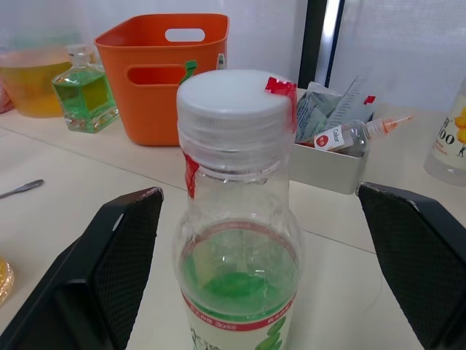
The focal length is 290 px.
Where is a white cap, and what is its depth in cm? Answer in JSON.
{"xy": [234, 124], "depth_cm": 7.3}
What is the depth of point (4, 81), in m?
0.502
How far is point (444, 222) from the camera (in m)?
0.066
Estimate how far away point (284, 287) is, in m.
0.119
